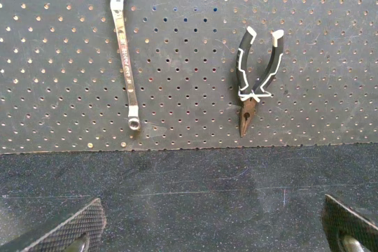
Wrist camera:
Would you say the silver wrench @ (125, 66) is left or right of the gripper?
Left
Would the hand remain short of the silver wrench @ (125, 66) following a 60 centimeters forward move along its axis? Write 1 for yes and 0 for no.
0
